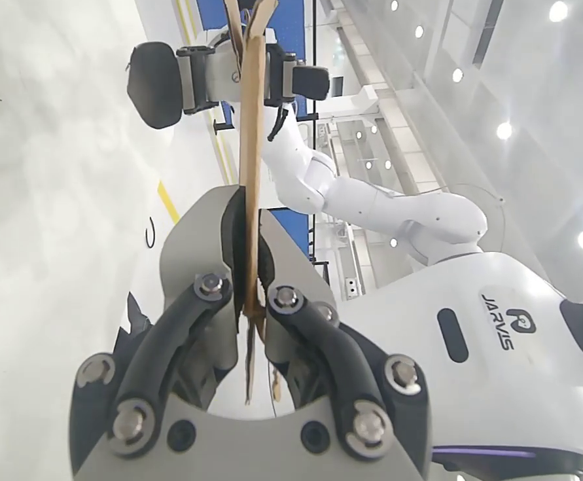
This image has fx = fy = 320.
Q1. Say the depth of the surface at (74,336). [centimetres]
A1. 31.7

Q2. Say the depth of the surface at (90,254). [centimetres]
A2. 35.0

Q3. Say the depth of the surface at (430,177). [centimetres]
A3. 607.5

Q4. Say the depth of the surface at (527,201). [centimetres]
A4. 456.1

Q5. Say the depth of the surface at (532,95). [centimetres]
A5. 404.0

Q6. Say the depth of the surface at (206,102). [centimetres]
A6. 24.4

